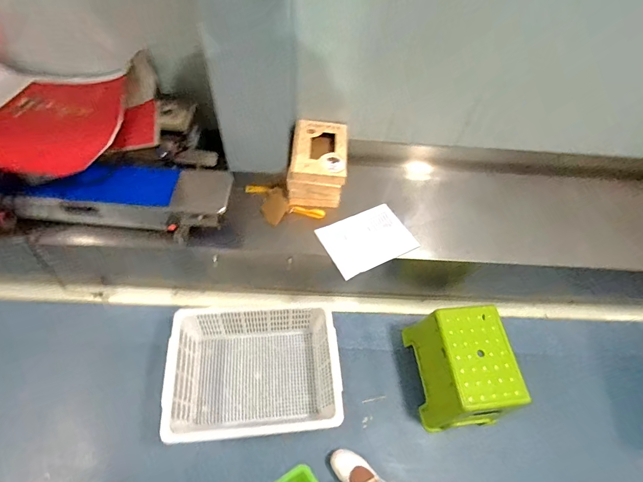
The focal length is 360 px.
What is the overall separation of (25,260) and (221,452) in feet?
2.89

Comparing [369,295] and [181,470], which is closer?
[181,470]

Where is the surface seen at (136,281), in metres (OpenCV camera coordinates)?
(-0.685, 0.148, 1.335)

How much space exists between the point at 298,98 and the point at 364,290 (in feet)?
2.46

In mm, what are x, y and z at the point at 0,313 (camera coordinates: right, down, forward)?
(-1124, 254, 1265)

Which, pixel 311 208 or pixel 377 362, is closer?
pixel 311 208

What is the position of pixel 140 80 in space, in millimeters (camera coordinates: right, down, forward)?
(-513, -454, 1021)

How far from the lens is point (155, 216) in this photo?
1136mm

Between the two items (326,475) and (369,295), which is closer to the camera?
(326,475)

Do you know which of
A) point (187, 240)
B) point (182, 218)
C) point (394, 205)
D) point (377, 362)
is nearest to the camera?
point (182, 218)

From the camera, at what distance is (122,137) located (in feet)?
3.25

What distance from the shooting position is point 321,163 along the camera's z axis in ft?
3.69

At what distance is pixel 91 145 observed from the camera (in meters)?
1.06

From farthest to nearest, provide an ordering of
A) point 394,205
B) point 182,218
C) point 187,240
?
point 394,205 > point 187,240 > point 182,218

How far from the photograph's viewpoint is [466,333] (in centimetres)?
113.3

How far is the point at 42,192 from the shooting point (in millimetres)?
1016

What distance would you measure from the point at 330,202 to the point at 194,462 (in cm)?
92.7

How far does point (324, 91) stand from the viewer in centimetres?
117.5

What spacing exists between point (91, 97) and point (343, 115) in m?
0.77

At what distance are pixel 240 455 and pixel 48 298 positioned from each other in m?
0.87

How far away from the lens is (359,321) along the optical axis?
4.518 feet

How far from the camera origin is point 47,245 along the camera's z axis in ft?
3.71

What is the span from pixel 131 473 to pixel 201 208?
0.82 meters
